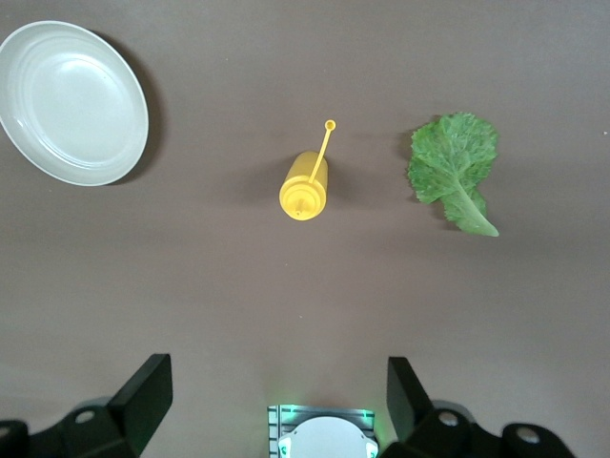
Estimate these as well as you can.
Prompt: If the picture were mirrored vertically, on which side of the leaf would the yellow squeeze bottle seen at 303,188 show up, right or left?
Response: Left.

Prompt: In a horizontally flipped copy of this photo, which side would the leaf be on compared with the yellow squeeze bottle seen at 303,188, right or left?
Response: Left.

